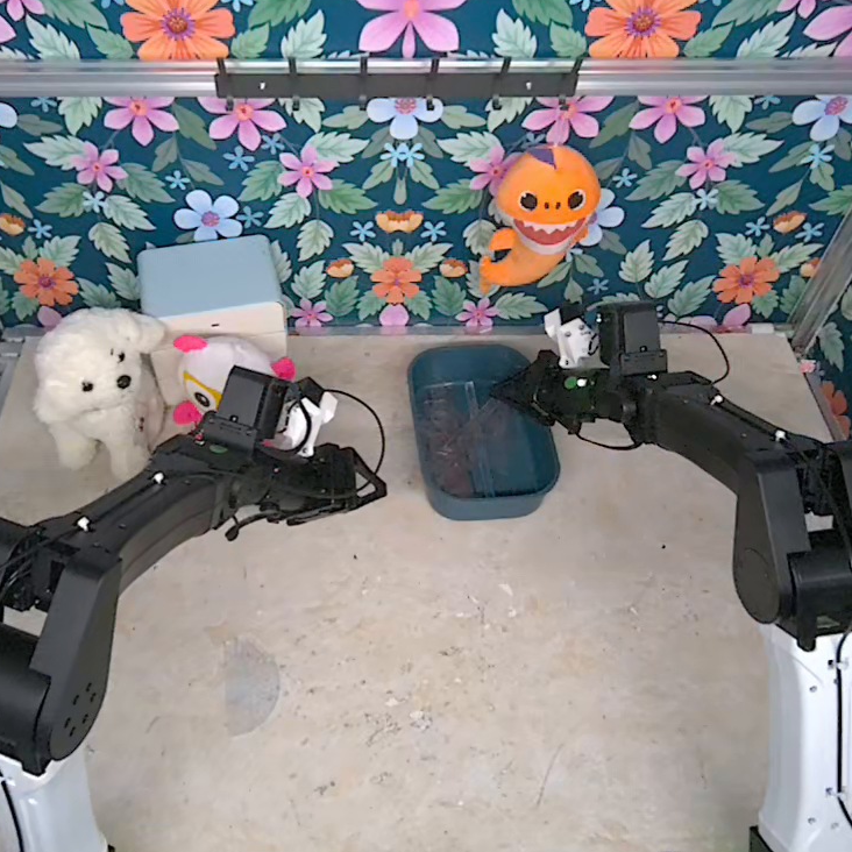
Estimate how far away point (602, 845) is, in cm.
80.9
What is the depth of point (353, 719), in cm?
88.2
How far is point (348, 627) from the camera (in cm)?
95.0
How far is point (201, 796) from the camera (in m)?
0.839
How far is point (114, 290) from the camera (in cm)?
121.4
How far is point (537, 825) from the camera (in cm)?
82.2
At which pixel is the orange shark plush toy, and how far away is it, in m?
(548, 194), 0.986 m
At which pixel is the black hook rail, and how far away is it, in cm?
(434, 85), 93.9 cm
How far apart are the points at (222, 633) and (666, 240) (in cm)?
77.1
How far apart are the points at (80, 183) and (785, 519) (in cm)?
88.2
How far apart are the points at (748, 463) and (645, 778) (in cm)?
39.6
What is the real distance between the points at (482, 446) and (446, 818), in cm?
44.9
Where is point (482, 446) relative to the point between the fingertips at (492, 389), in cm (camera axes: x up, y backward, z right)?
-7.2, -4.5, -0.6
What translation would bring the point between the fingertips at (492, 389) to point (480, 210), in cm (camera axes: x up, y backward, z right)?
23.6, -6.1, -0.6
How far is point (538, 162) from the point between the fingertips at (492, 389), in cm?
27.2
